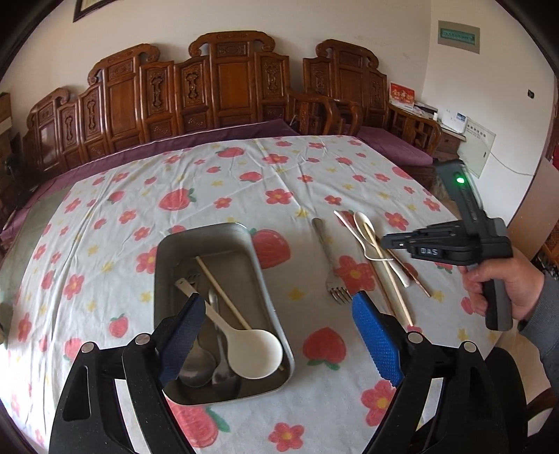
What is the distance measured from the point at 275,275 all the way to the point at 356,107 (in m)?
0.84

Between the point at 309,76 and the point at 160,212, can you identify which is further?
the point at 309,76

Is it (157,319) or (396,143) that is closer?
(157,319)

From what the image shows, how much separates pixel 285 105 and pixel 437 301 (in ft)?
4.28

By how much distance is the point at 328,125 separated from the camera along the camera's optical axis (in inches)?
30.87

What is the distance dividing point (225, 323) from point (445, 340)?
0.973 ft

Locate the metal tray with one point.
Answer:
(269,307)

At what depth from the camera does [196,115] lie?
104.6 centimetres

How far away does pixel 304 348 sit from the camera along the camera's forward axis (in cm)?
21.6

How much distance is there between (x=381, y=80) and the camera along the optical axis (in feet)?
3.84

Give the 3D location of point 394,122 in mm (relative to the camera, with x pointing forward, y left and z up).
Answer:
(1264, -859, 860)

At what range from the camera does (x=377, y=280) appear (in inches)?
11.15

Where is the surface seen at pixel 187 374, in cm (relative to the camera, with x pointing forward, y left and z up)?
(17.2, 9.4, -13.9)

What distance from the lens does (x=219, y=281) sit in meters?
0.27

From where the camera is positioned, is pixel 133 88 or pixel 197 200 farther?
pixel 133 88

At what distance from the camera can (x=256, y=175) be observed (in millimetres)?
476

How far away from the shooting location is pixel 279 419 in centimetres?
15.7

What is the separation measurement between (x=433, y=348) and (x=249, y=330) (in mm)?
181
